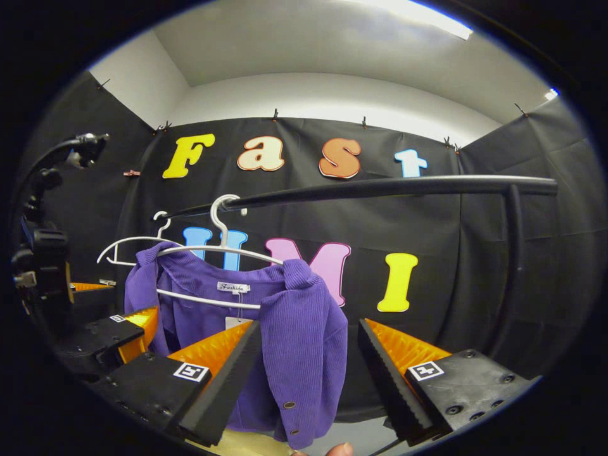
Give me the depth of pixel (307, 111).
Around 110.9 cm.
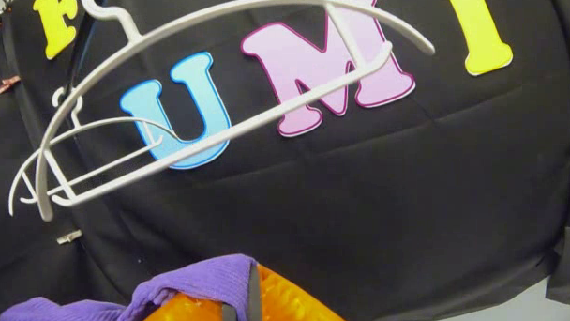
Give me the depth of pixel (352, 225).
Around 79.5 cm.
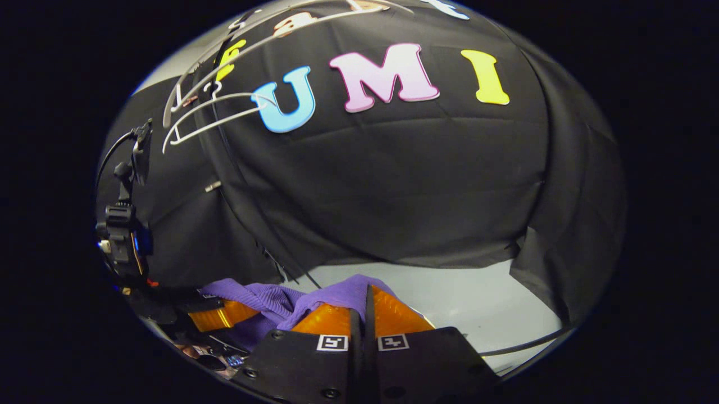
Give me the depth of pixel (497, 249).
Around 89.6 cm.
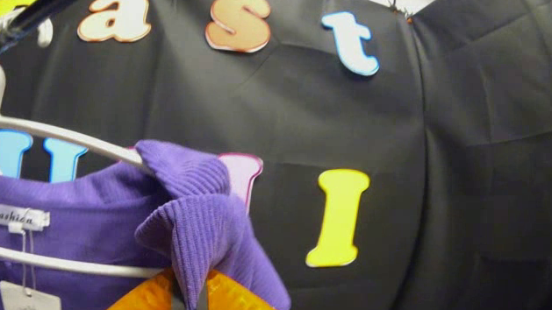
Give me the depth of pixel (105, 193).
Around 16.3 cm.
